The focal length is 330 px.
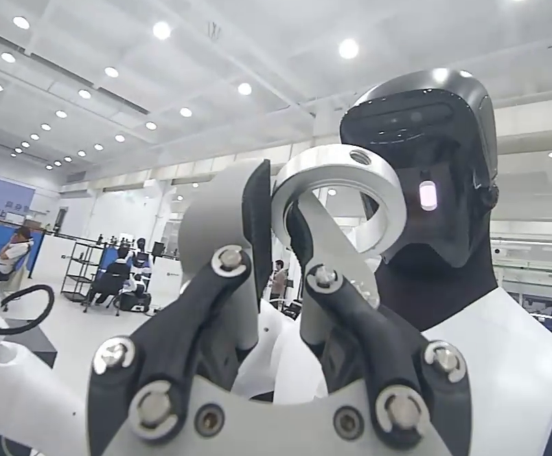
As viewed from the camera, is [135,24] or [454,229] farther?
[135,24]

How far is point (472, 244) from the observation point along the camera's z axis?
0.35 metres

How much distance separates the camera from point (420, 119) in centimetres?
30.9

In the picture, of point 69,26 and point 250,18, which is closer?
point 250,18

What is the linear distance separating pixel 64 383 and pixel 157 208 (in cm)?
706.5

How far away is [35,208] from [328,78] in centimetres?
652.2

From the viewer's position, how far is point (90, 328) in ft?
14.31

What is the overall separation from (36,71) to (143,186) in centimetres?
298.7

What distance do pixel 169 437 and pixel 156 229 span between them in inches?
293.62

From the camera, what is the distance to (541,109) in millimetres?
4598

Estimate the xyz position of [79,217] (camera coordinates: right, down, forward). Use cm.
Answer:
(-417.0, -21.0, 689.4)

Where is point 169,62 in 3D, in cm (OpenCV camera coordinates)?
(-176.0, -271.4, 513.8)

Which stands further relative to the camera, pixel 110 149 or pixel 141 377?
pixel 110 149

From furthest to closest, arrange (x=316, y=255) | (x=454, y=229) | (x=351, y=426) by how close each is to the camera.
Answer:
(x=454, y=229)
(x=316, y=255)
(x=351, y=426)

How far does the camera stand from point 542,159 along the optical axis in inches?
204.34

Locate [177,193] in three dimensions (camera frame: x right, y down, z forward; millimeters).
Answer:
(-2278, -793, 7564)

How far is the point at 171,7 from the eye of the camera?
4.06 m

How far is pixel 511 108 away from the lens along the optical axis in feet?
15.88

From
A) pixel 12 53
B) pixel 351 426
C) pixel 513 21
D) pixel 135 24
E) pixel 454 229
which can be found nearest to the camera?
pixel 351 426

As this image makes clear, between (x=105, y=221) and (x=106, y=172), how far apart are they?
4.266 ft

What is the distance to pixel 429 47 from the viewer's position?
4.08 metres

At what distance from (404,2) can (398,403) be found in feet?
15.23

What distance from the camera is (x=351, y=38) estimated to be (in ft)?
13.56
